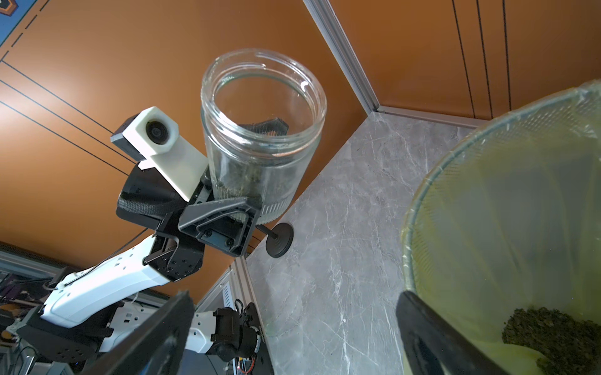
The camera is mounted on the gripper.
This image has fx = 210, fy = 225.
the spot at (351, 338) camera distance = 0.42 metres
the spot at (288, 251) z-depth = 0.67 metres
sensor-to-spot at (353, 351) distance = 0.41 metres
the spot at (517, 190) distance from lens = 0.21 metres
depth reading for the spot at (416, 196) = 0.20 metres
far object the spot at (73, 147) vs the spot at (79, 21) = The spot at (73, 147)
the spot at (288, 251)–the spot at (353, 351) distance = 0.31 metres
